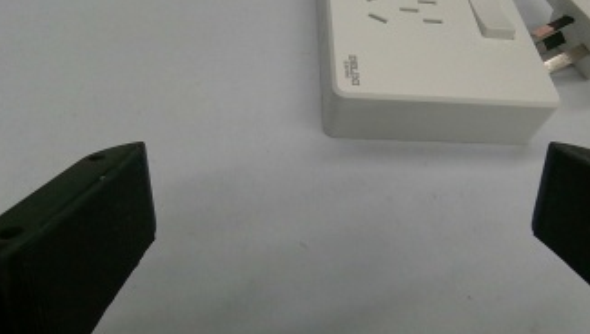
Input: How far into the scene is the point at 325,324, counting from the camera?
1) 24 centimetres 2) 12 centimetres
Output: 2
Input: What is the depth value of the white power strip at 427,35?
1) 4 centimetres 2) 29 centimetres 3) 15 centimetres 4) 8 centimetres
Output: 3
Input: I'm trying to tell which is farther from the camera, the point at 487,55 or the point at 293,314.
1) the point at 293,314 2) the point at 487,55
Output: 2
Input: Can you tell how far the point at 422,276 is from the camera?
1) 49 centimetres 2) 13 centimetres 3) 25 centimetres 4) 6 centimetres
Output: 2
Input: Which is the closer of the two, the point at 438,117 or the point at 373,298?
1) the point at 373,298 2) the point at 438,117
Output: 1
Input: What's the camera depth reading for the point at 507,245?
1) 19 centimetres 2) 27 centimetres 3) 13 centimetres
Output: 3
